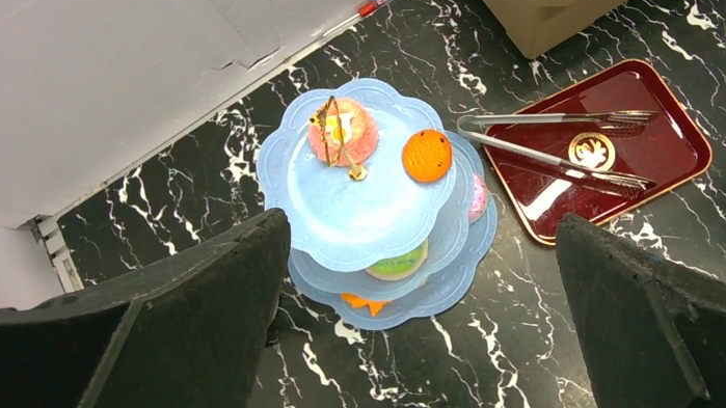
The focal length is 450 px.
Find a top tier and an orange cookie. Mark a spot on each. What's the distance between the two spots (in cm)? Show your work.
Top tier: pixel (360, 221), depth ≈ 34.8 cm
Orange cookie: pixel (428, 145), depth ≈ 35.9 cm
Offset across the image ≈ 7.9 cm
Depth offset = 35.9 − 34.8 = 1.1 cm
Straight-line distance = √(offset across the image² + depth offset²) = √(7.9² + 1.1²) = 8.0 cm
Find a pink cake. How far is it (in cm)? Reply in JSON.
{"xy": [357, 123], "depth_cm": 34.8}
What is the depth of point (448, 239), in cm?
43.1
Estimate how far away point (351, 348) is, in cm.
51.8
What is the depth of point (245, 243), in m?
0.114
